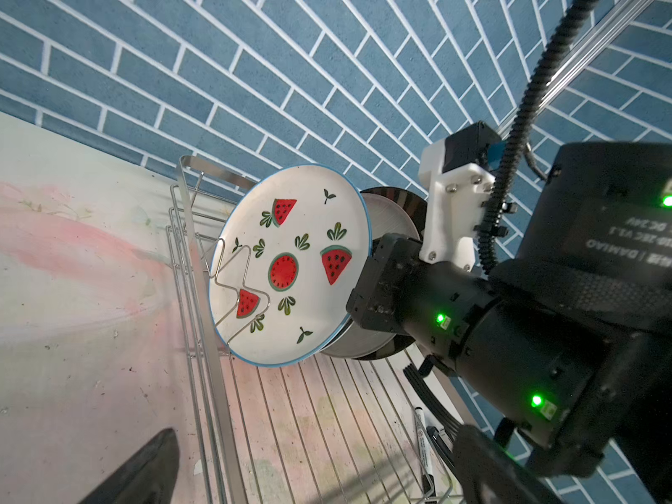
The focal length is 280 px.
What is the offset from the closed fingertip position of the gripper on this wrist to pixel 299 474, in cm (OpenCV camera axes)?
(-2.9, 15.4, 18.1)

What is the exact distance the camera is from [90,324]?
23.7cm

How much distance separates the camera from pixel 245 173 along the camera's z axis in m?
0.541

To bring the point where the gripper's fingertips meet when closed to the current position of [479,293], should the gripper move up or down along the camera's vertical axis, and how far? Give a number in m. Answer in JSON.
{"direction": "up", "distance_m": 0.035}

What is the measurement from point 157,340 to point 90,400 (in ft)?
0.235

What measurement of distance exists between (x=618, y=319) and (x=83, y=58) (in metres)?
0.547

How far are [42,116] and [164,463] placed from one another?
20.02 inches

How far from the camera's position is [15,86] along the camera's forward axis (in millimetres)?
340

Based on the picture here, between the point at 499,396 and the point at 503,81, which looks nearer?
the point at 499,396

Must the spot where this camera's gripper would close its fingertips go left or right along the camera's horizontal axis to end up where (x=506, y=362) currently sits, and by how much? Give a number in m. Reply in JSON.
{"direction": "right", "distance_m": 0.089}

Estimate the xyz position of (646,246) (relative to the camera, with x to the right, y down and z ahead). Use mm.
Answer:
(107, -1, 107)

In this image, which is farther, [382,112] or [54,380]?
[382,112]

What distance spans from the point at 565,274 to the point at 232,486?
0.592 feet

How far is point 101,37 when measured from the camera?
347mm

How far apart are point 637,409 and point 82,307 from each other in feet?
1.259

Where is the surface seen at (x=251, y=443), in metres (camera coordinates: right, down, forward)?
(-0.083, 0.177, 0.260)

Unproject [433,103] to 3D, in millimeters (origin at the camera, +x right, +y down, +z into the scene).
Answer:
(195, -275, 611)

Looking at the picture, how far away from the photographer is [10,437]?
0.527 ft

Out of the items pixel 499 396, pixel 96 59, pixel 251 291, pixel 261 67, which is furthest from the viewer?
pixel 261 67

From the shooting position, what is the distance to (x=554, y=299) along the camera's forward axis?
0.122 m

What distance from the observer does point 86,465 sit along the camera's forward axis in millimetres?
175

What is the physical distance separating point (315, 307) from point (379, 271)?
0.314 ft

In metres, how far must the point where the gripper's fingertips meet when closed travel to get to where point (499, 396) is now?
0.101

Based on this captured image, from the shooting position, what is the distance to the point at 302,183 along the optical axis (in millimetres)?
325

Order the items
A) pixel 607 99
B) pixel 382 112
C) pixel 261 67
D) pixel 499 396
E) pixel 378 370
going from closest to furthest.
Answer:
1. pixel 499 396
2. pixel 261 67
3. pixel 378 370
4. pixel 382 112
5. pixel 607 99

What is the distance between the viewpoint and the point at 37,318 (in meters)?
0.214
